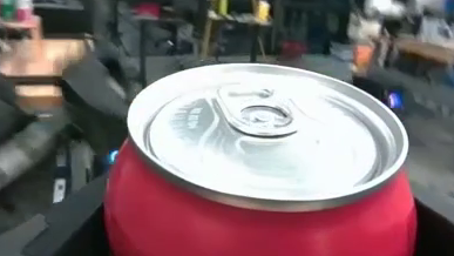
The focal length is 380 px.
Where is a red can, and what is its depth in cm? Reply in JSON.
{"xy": [259, 203], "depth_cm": 6.0}
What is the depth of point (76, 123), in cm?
22.7
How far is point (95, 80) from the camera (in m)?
0.224
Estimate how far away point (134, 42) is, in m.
4.239
